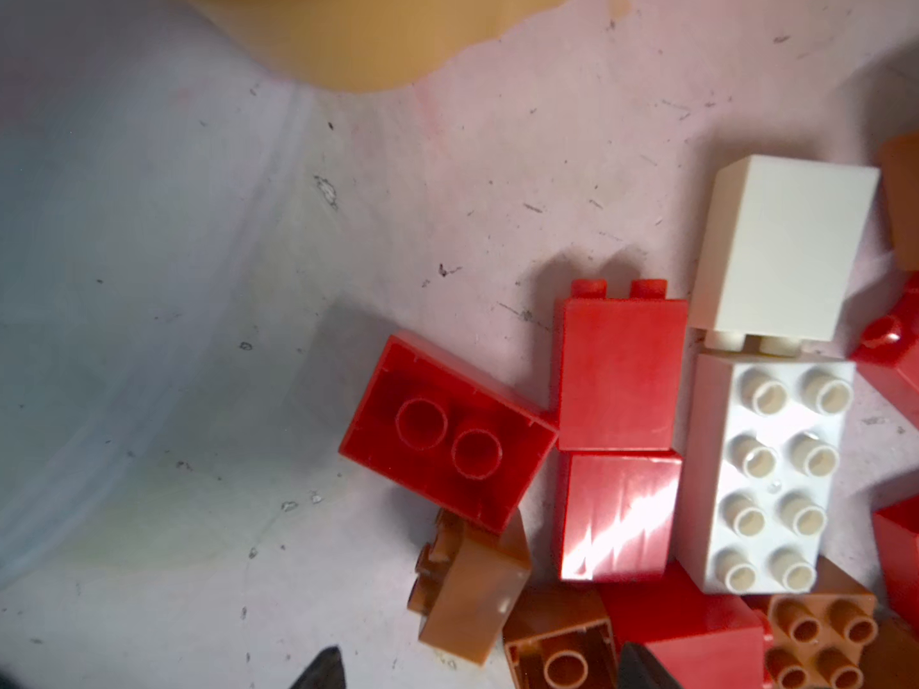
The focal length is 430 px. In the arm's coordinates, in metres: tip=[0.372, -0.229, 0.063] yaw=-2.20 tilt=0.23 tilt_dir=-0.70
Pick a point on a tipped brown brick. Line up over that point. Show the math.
Tipped brown brick: at (470, 594)
Where the gripper would land: (481, 589)
Error right in the picture ≈ -0.003 m
Error up in the picture ≈ -0.001 m
Picture right, in the arm's axes = (cos(yaw), sin(yaw)) = (cos(-2.20), sin(-2.20)) = (-0.589, -0.808)
Picture up, in the arm's axes = (-sin(yaw), cos(yaw)) = (0.808, -0.589)
Move = error right × picture right + error up × picture up = -0.003 × (-0.589, -0.808) + (-0.001) × (0.808, -0.589) = (0.001, 0.003) m
New position = tip + move = (0.372, -0.229) + (0.001, 0.003) = (0.373, -0.226) m
Distance to move = √(0.001² + 0.003²) = 0.003 m
Lined up to begin with (within 0.02 m)? 0.003 < 0.02, so yes
